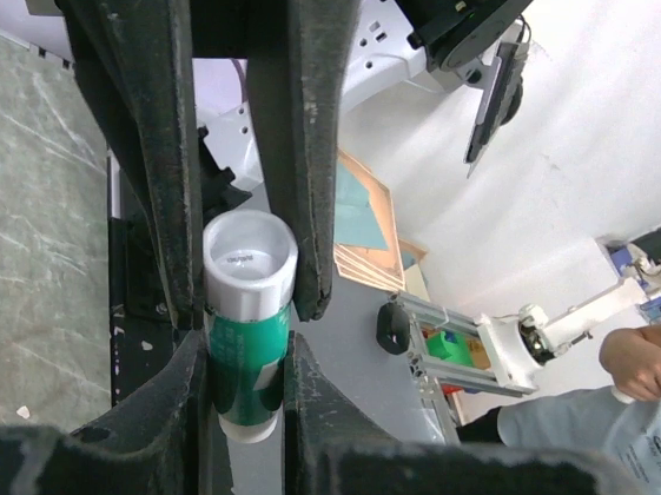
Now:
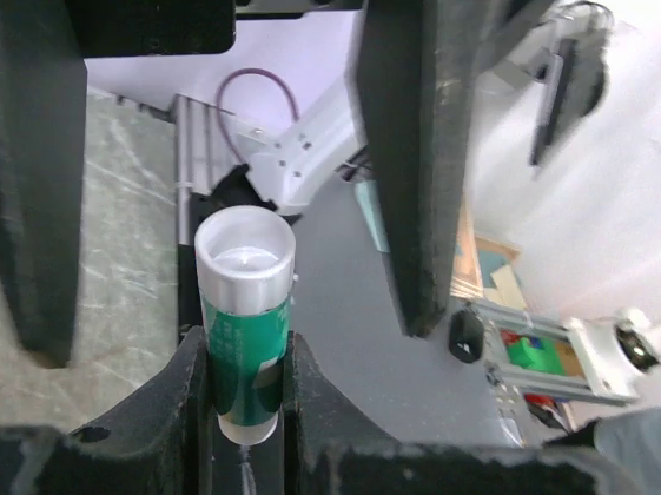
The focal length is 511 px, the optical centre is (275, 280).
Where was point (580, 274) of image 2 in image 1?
[475, 276]
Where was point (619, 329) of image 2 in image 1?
[522, 325]
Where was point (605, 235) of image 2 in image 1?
[499, 241]
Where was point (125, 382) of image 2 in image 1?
[51, 367]
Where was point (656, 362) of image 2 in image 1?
[552, 356]
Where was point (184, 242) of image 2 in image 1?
[115, 215]
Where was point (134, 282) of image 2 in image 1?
[61, 255]
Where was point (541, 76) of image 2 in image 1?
[474, 79]
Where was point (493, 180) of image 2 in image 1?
[408, 184]
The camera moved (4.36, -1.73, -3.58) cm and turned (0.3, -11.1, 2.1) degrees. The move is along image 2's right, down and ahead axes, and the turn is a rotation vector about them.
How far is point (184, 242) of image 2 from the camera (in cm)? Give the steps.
Match in image 1: (115, 215)
Lens distortion: small
Corrected for the turn = (115, 215) rotated by (-0.3, 11.1, -2.1) degrees = (217, 224)
Disparity in x = 217 - 184 = 33 px
Pixels from centre = 217 - 275 = -58 px
Depth = (focal length * move right - pixels from centre * move ahead) / disparity = (511 * 4.36 - (-58) * (-3.58)) / 33 = (2227.96 - 207.64) / 33 = 2020.32 / 33 = 61.2 cm
